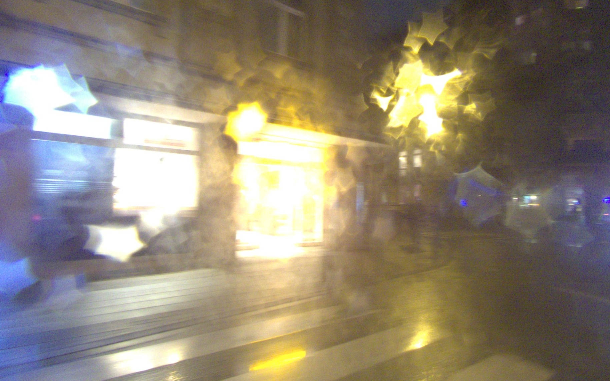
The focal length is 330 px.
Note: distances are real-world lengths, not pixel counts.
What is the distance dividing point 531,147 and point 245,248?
25889mm

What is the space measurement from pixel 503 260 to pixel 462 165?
1800 centimetres

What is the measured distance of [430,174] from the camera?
3270cm

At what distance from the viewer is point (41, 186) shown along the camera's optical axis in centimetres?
578

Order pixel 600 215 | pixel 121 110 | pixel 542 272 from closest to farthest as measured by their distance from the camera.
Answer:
pixel 121 110, pixel 542 272, pixel 600 215

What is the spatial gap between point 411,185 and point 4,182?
110ft

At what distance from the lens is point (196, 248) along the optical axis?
726 centimetres

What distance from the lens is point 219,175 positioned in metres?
7.57

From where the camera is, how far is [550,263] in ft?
25.7

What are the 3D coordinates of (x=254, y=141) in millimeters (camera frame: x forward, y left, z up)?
(8740, 1337, 1246)

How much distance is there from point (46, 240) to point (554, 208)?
1128 inches

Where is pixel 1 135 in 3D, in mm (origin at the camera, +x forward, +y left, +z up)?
(5500, 5023, 866)

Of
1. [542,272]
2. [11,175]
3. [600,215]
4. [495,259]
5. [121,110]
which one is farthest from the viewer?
[600,215]

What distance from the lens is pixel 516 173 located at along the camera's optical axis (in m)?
26.0

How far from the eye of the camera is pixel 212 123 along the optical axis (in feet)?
23.5

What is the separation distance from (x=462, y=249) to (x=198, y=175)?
8657 millimetres

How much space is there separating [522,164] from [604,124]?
6359 mm

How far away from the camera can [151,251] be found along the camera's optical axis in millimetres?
6715

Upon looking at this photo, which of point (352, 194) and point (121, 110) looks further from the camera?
point (352, 194)

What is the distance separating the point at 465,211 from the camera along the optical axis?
2932 centimetres

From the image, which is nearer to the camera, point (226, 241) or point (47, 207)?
point (47, 207)

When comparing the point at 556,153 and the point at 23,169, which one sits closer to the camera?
the point at 23,169

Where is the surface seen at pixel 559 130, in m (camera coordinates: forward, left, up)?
(23.61, -18.47, 4.20)
